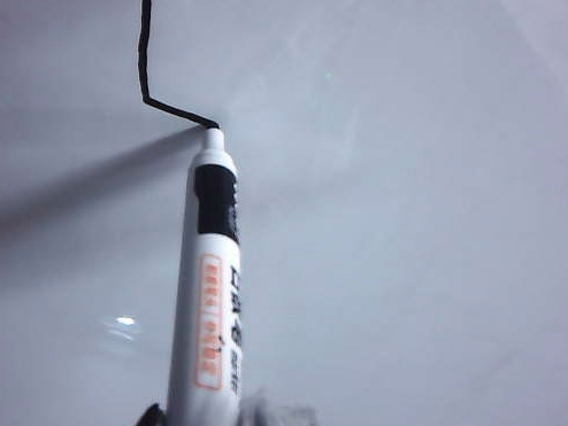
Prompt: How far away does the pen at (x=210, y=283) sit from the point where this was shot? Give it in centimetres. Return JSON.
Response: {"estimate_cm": 11.1}

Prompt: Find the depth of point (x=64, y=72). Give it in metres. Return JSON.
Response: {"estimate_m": 0.160}

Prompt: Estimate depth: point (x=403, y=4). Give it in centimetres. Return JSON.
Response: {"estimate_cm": 13.8}

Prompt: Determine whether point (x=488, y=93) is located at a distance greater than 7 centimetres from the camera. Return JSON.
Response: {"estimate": true}

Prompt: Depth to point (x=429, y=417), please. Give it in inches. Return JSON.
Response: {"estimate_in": 10.8}

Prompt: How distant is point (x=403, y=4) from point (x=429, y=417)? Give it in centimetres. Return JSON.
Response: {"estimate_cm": 21.4}

